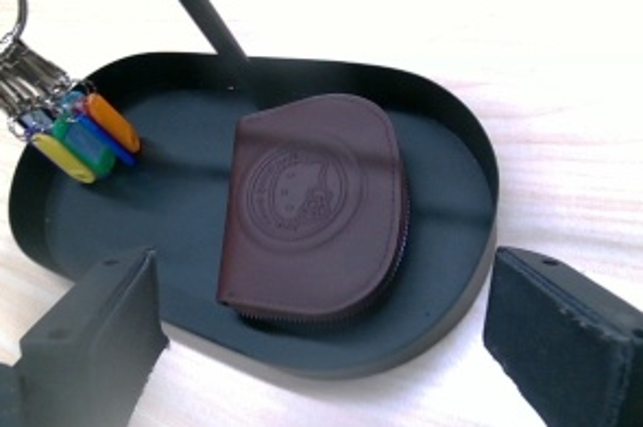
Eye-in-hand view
**Question:** To carry the pouch at (314, 208) over to the tags at (81, 138), should the arm head toward the right side of the frame?
**Answer:** no

**Question:** If the aim is to nudge the pouch at (314, 208) so it ends up nearer the tags at (81, 138), should the gripper contact the pouch at (314, 208) on its left or right side from the camera's perspective?
**Answer:** right

